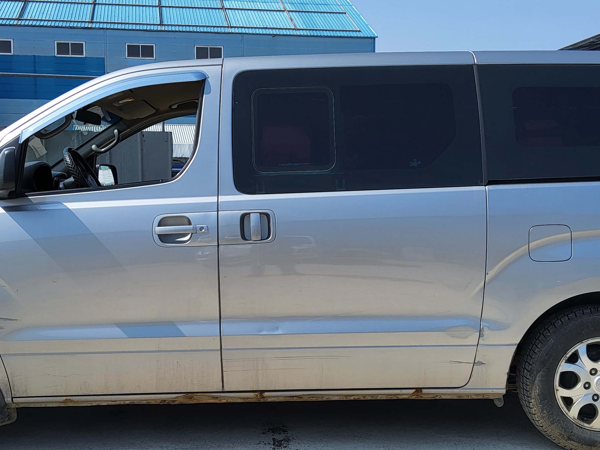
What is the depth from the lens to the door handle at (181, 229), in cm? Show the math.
Edges: (154, 231), (208, 229)
Physical span across the view: about 24.3 cm
Apparent span = sqrt((208 - 154)^2 + (231 - 229)^2) = 54 px
Focal length: about 840 px
Distance from the camera = focal length * physical span / apparent span = 840 * 24.3 / 54 = 378.0 cm
